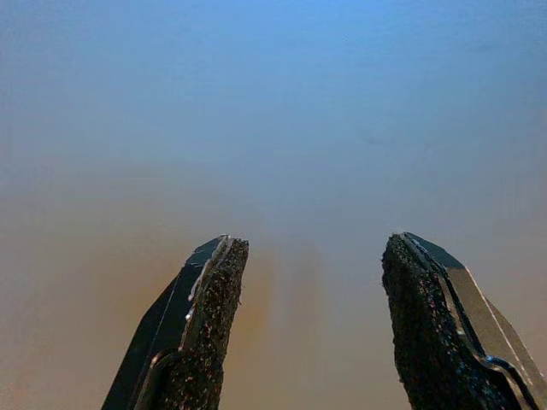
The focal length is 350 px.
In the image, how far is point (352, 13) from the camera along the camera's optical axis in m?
0.163

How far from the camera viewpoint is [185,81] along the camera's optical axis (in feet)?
0.540

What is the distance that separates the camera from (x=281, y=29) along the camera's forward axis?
0.537 feet

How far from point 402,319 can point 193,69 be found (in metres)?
0.139

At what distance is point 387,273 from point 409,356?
28 millimetres

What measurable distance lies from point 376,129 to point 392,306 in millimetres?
95

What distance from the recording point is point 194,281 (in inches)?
3.13

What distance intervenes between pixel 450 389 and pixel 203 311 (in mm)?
53

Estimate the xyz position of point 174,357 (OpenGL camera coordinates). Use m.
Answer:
(-0.020, -0.029, -0.067)

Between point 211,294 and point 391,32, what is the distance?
0.480ft

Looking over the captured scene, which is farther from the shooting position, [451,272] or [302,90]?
[302,90]

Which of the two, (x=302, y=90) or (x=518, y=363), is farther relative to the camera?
(x=302, y=90)

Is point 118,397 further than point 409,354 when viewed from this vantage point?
No

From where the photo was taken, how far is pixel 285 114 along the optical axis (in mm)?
168

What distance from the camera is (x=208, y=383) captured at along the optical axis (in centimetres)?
8.0

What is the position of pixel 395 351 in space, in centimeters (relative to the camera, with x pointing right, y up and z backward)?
(3.3, -4.1, -9.7)

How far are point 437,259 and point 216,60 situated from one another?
0.133 metres

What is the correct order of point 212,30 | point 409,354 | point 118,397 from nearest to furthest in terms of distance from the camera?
point 118,397
point 409,354
point 212,30

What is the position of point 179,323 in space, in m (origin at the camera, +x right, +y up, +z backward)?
(-0.020, -0.024, -0.071)

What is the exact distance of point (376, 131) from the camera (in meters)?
0.169

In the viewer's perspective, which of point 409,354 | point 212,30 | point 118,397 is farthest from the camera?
point 212,30

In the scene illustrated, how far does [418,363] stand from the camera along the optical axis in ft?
0.264

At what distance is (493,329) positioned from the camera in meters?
0.067
